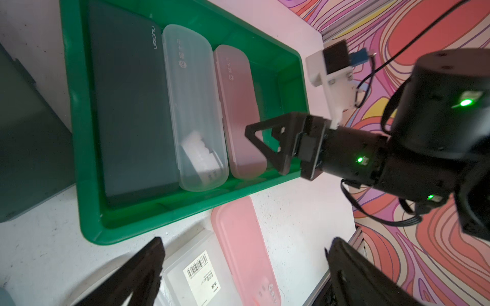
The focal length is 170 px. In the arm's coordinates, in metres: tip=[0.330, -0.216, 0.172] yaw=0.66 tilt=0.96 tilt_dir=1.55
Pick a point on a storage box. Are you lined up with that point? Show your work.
Storage box: at (159, 217)
Where the gripper would land if it went straight down: (179, 223)
Gap right in the picture ~ -0.019 m
Gap up in the picture ~ 0.007 m
Picture right, in the arm's axes = (cos(yaw), sin(yaw)) = (cos(0.66), sin(0.66)) = (0.790, 0.613)
Picture up, in the arm's axes = (-sin(yaw), cos(yaw)) = (-0.613, 0.790)
Move = gap right * picture right + gap up * picture up = -0.019 * (0.790, 0.613) + 0.007 * (-0.613, 0.790) = (-0.019, -0.006) m
Goal = tip + move = (0.330, -0.216) + (-0.019, -0.006) = (0.311, -0.222) m
Distance to move = sqrt((-0.019)**2 + (-0.006)**2) = 0.01992 m
Lined up (within 0.02 m)? 0.01992 < 0.02, so yes
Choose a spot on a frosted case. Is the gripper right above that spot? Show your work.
Frosted case: at (182, 249)
Where the gripper would land if it went straight down: (179, 223)
Gap right in the picture ~ 0.029 m
Gap up in the picture ~ -0.039 m
Picture right, in the arm's axes = (cos(yaw), sin(yaw)) = (cos(0.66), sin(0.66)) = (0.790, 0.613)
Picture up, in the arm's axes = (-sin(yaw), cos(yaw)) = (-0.613, 0.790)
Move = gap right * picture right + gap up * picture up = 0.029 * (0.790, 0.613) + (-0.039) * (-0.613, 0.790) = (0.047, -0.013) m
Goal = tip + move = (0.330, -0.216) + (0.047, -0.013) = (0.377, -0.229) m
Distance to move = sqrt(0.047**2 + (-0.013)**2) = 0.049 m
Lined up (within 0.02 m)? 0.049 >= 0.02, so no
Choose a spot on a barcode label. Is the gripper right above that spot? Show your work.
Barcode label: at (196, 267)
Where the gripper would land if it went straight down: (179, 223)
Gap right in the picture ~ 0.040 m
Gap up in the picture ~ -0.056 m
Picture right, in the arm's axes = (cos(yaw), sin(yaw)) = (cos(0.66), sin(0.66)) = (0.790, 0.613)
Picture up, in the arm's axes = (-sin(yaw), cos(yaw)) = (-0.613, 0.790)
Move = gap right * picture right + gap up * picture up = 0.040 * (0.790, 0.613) + (-0.056) * (-0.613, 0.790) = (0.066, -0.020) m
Goal = tip + move = (0.330, -0.216) + (0.066, -0.020) = (0.396, -0.236) m
Distance to move = sqrt(0.066**2 + (-0.020)**2) = 0.069 m
Lined up (within 0.02 m)? 0.069 >= 0.02, so no
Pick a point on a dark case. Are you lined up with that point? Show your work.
Dark case: at (127, 106)
Where the gripper would land if it went straight down: (179, 223)
Gap right in the picture ~ -0.052 m
Gap up in the picture ~ 0.109 m
Picture right, in the arm's axes = (cos(yaw), sin(yaw)) = (cos(0.66), sin(0.66)) = (0.790, 0.613)
Picture up, in the arm's axes = (-sin(yaw), cos(yaw)) = (-0.613, 0.790)
Move = gap right * picture right + gap up * picture up = -0.052 * (0.790, 0.613) + 0.109 * (-0.613, 0.790) = (-0.108, 0.054) m
Goal = tip + move = (0.330, -0.216) + (-0.108, 0.054) = (0.222, -0.162) m
Distance to move = sqrt((-0.108)**2 + 0.054**2) = 0.121 m
Lined up (within 0.02 m)? 0.121 >= 0.02, so no
